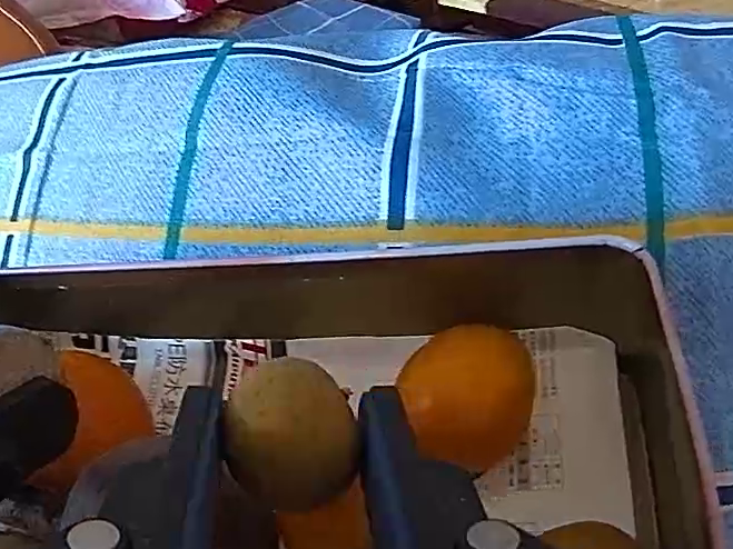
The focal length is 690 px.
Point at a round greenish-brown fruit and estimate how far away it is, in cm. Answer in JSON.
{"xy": [288, 432], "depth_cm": 10.6}
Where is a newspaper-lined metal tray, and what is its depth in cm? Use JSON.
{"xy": [666, 353], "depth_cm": 12.3}
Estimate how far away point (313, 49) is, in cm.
25.8
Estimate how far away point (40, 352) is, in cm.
15.1
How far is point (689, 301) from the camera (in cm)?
16.5
